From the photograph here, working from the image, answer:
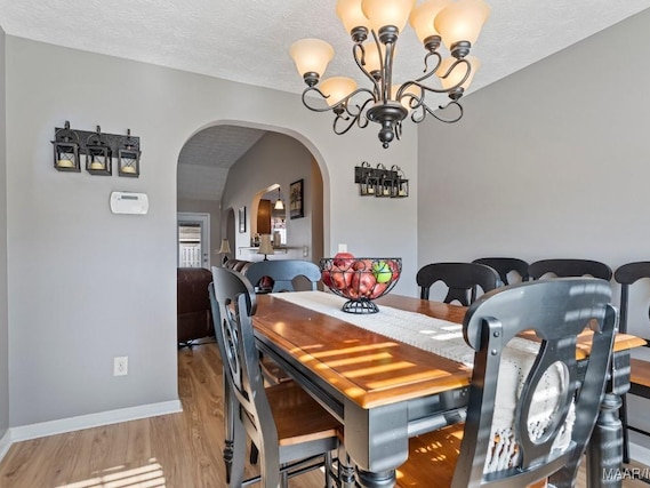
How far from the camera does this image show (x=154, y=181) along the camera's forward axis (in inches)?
96.5

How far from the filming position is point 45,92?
85.2 inches

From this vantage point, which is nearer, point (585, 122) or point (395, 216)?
point (585, 122)

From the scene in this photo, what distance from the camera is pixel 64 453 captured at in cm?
196

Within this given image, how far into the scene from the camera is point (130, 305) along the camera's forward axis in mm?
2381

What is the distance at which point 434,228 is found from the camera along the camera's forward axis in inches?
133

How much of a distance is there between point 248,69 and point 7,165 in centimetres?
159

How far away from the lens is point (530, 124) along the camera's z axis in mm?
2597

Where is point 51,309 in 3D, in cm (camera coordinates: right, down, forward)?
(-166, 40, 218)

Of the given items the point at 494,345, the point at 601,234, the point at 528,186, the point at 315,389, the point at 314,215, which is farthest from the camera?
the point at 314,215

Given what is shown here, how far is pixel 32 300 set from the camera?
213 centimetres

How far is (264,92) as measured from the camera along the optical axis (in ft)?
9.22

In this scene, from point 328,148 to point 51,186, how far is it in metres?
1.97

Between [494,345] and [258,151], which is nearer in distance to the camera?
[494,345]

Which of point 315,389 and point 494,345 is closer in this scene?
point 494,345

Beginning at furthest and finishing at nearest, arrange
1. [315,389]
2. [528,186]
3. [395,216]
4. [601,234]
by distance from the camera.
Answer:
[395,216], [528,186], [601,234], [315,389]

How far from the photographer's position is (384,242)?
3.38 m

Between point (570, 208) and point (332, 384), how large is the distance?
2.25 m

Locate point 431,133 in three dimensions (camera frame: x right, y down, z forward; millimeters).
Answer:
(960, -1006, 3383)

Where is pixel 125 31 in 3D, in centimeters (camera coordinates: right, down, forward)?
(-116, -123, 209)

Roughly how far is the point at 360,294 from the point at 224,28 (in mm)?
1701

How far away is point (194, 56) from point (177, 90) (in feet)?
0.90

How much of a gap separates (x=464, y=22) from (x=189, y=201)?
779 centimetres
